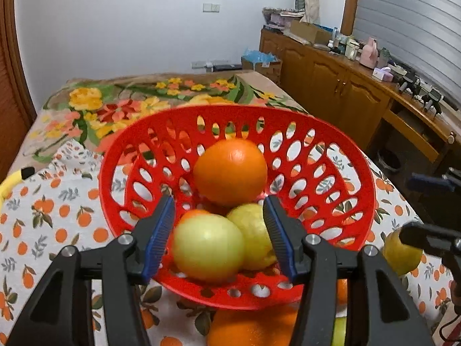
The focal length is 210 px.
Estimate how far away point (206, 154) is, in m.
0.219
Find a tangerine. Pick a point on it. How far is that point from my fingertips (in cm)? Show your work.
Where the fingertips would meet: at (219, 199), depth ≈ 13.1 cm
Tangerine: at (230, 174), depth ≈ 20.2 cm
Ahead = object depth - fingertip depth = 20.2 - 13.1 = 7.1 cm
Right of the fingertips ≈ 1.0 cm
Down from the fingertips ≈ -0.7 cm
Total distance = sqrt(ahead^2 + right^2 + down^2) = sqrt(7.1^2 + 1.0^2 + (-0.7)^2) = 7.2 cm
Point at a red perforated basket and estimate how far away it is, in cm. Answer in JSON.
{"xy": [302, 148], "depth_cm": 24.4}
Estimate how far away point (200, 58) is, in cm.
199.1
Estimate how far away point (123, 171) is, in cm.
27.9
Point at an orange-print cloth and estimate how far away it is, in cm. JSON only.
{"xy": [54, 210], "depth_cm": 20.7}
